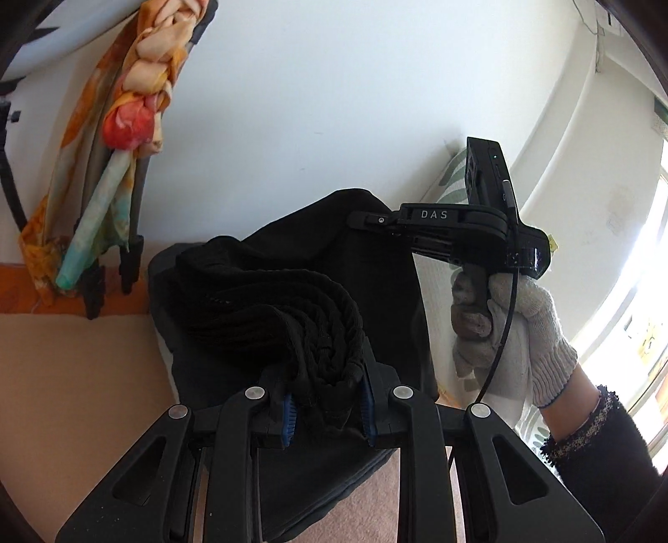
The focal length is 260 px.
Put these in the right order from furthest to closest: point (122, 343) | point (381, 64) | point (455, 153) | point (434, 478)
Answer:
point (455, 153), point (381, 64), point (122, 343), point (434, 478)

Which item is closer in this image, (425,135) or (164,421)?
(164,421)

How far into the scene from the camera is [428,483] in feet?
0.135

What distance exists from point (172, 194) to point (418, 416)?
0.309 meters

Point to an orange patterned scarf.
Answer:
[121,125]

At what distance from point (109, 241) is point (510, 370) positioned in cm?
35.3

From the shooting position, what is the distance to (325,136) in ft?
1.037

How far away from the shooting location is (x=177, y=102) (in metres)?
0.180

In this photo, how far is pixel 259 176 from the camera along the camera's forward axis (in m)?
0.306

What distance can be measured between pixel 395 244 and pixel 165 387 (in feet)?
0.777

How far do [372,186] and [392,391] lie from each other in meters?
0.417

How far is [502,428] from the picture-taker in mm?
54

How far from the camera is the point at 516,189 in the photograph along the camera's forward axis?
0.769m

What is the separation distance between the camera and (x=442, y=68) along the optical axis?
308 millimetres

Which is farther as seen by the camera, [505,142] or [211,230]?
[505,142]

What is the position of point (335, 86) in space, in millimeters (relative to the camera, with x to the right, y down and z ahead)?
(9, -243, 264)

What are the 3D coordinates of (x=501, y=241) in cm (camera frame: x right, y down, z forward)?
(11.3, -2.3, 13.9)

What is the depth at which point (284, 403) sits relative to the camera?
0.078 metres
